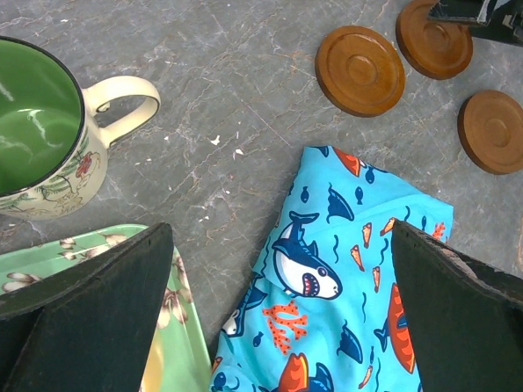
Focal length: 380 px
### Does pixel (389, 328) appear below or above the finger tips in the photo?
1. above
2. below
2

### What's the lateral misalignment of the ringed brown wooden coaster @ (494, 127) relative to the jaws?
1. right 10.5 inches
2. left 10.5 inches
1

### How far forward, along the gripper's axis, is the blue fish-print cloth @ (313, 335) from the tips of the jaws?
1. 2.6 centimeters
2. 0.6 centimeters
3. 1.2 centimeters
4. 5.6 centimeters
1

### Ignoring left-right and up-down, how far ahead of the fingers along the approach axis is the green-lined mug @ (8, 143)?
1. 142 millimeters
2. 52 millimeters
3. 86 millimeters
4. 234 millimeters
1

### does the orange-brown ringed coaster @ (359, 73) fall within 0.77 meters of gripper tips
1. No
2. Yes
2

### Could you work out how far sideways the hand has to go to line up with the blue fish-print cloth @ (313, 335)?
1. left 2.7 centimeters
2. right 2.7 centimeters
2

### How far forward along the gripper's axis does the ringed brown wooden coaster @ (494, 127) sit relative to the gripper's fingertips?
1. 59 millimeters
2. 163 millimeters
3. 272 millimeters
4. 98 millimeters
3

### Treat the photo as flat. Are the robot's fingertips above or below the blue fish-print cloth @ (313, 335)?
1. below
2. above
2

